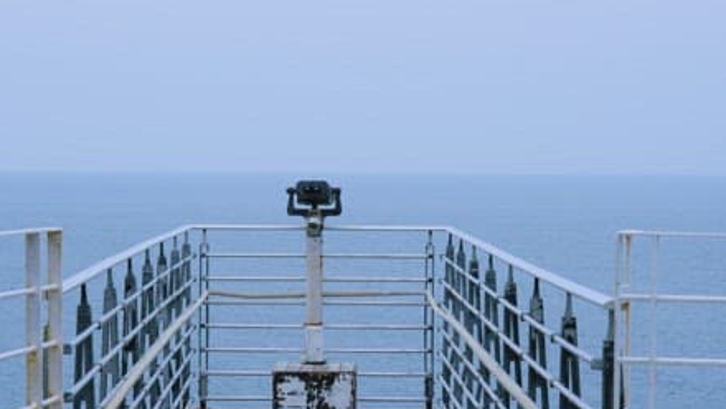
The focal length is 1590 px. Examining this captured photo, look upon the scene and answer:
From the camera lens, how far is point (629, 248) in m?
4.43

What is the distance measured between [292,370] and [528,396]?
11.9 ft

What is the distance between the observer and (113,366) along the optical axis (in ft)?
20.2

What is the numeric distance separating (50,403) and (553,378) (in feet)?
5.32

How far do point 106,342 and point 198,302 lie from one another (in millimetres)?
3057

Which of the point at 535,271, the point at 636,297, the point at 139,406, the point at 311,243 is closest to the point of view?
the point at 636,297

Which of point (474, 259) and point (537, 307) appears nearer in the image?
point (537, 307)

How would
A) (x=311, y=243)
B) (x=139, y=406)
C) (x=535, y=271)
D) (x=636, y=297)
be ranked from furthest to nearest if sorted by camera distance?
1. (x=311, y=243)
2. (x=139, y=406)
3. (x=535, y=271)
4. (x=636, y=297)

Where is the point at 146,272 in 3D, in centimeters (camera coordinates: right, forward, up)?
(-106, 774, -33)

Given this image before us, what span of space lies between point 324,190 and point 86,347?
13.1 ft

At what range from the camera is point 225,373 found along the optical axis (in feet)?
30.3

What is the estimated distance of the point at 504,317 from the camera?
6.65 m

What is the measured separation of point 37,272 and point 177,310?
4695mm

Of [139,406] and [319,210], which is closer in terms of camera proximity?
[139,406]

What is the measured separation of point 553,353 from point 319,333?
89.5 ft

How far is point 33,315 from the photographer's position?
4.62 m

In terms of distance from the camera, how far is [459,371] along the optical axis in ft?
29.1

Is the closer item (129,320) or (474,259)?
(129,320)

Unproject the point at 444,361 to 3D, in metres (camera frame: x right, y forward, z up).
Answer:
(0.48, 9.42, -0.93)

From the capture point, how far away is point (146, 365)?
612cm

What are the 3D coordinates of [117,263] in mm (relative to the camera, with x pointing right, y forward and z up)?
(-953, 6165, -228)

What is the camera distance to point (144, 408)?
24.0ft

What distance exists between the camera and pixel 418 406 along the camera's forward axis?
3244cm
